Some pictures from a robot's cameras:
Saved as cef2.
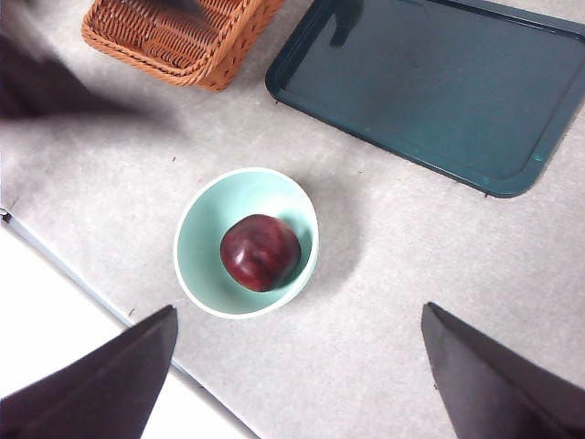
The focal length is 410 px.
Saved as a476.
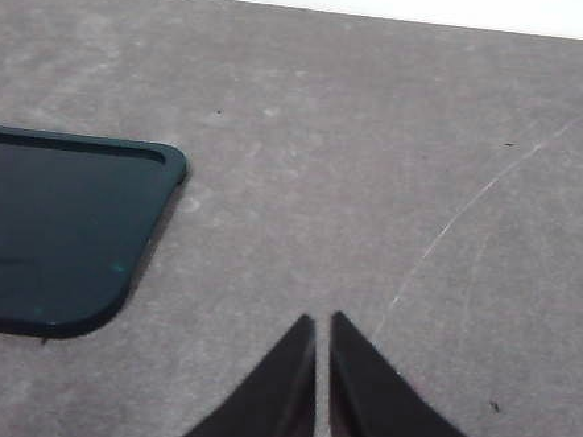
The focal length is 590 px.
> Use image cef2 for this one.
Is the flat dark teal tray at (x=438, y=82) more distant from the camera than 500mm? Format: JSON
{"result": false}
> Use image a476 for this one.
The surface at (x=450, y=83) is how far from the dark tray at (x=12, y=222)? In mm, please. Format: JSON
{"result_mm": 382}
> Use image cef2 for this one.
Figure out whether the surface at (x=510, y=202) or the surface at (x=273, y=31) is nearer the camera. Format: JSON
{"result": "surface at (x=510, y=202)"}
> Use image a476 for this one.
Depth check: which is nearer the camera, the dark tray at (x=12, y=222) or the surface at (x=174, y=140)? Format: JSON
{"result": "dark tray at (x=12, y=222)"}
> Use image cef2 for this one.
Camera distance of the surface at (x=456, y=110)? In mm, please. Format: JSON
{"result_mm": 352}
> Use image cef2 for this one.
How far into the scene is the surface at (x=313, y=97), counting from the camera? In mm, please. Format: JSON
{"result_mm": 399}
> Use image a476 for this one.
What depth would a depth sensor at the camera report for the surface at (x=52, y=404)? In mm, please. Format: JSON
{"result_mm": 239}
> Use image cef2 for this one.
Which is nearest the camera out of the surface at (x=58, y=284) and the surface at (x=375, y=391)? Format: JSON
{"result": "surface at (x=375, y=391)"}
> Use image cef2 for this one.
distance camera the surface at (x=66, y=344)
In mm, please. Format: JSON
{"result_mm": 396}
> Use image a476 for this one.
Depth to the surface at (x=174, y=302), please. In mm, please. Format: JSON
{"result_mm": 288}
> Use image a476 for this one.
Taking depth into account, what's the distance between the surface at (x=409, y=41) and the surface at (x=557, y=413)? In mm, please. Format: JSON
{"result_mm": 460}
